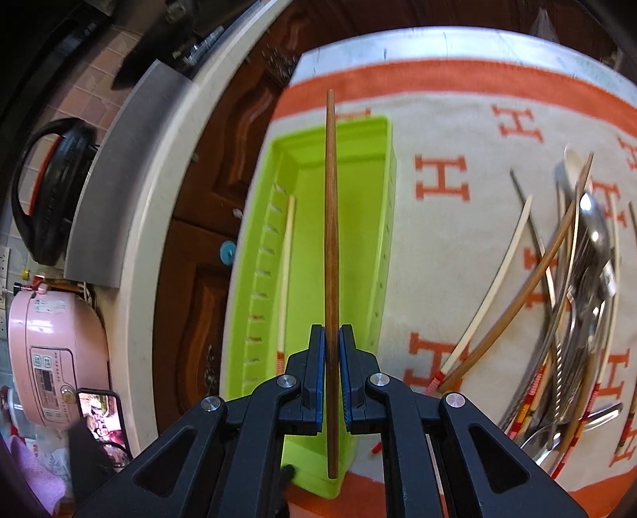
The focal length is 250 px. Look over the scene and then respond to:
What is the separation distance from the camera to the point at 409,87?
7.62 inches

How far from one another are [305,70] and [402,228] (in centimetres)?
31.8

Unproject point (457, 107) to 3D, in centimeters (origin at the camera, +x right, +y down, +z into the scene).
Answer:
(11.9, -15.3, 16.7)

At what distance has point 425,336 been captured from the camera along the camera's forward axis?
6.14 inches

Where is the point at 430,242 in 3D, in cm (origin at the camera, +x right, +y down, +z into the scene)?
(7.2, -2.2, 16.6)

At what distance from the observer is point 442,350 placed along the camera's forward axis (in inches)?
5.85

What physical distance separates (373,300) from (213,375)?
0.344m

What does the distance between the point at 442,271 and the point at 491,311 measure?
1.79 inches

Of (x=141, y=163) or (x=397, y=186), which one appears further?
(x=141, y=163)

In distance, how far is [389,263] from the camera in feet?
0.581

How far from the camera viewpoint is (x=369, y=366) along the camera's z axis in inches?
3.29

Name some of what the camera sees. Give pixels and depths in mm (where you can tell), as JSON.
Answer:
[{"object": "cloth", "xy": [458, 132], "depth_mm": 165}, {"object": "pink rice cooker", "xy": [52, 351]}, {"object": "lime-green tray", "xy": [382, 223], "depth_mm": 133}, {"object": "brown wooden chopstick", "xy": [331, 223], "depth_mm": 123}, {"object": "phone", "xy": [102, 418]}]

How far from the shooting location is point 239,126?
1.156ft

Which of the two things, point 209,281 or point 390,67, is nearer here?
point 390,67

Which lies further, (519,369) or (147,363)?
(147,363)

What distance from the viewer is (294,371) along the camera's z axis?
0.082 metres

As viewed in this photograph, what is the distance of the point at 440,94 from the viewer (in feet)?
0.579

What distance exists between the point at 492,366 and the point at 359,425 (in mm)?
123
